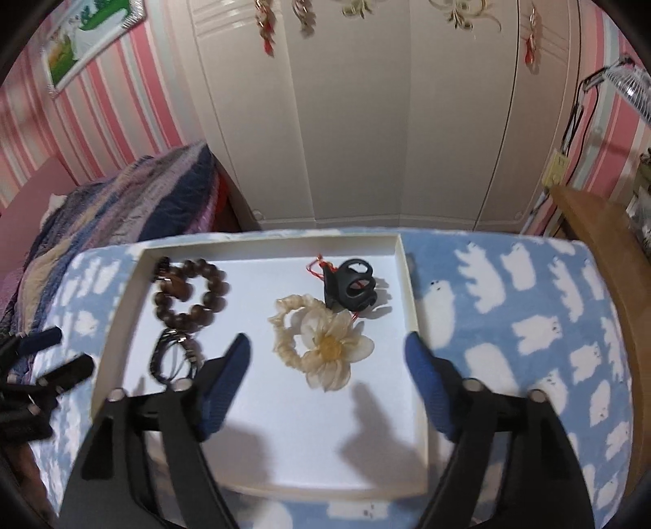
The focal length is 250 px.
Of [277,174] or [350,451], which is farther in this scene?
[277,174]

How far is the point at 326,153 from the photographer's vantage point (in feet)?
2.961

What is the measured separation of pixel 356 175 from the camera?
0.974 metres

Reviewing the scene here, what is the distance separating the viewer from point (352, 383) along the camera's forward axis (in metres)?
0.199

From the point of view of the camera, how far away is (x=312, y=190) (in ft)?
3.427

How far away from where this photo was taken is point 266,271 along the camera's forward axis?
27.7 centimetres

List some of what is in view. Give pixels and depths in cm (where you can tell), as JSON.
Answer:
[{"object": "black cord bracelet", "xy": [175, 356]}, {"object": "flower", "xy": [322, 342], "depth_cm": 19.6}, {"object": "wooden desk", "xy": [602, 252]}, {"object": "brown bead bracelet", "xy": [191, 293]}, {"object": "shallow white tray", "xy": [407, 294], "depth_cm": 22.0}]

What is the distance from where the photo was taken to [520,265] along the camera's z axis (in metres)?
0.245

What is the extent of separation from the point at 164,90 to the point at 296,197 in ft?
4.083

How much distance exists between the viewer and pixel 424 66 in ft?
1.917

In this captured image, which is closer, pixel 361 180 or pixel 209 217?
pixel 209 217

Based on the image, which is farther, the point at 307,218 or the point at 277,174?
the point at 307,218

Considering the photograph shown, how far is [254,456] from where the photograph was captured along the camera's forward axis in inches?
6.41

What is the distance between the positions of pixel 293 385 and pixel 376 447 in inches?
3.60

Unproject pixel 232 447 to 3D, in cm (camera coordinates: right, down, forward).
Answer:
(-8.2, 15.9, 16.7)

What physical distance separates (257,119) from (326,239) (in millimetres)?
784

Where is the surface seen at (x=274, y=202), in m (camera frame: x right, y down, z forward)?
(-0.240, -0.298, 1.106)

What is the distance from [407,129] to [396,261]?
2.485 ft
